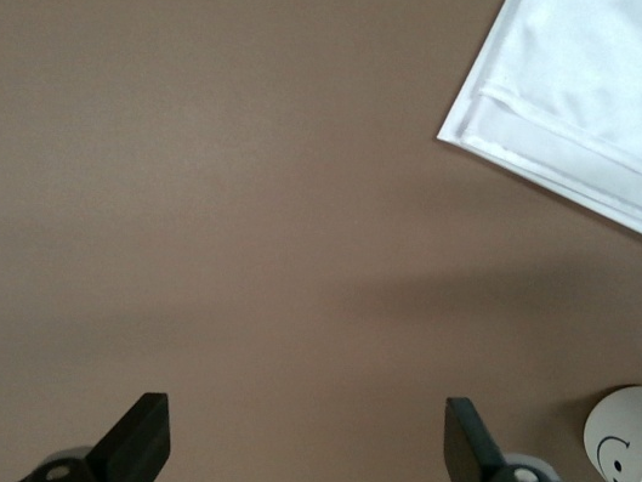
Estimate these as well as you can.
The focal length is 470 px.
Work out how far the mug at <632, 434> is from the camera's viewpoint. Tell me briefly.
I'd say 13.3 in.

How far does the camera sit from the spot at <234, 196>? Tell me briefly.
Depth: 15.0 in.

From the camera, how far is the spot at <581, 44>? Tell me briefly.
The spot at <581, 44> sits about 13.5 in away.

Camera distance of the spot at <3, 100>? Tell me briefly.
15.0 in or so.

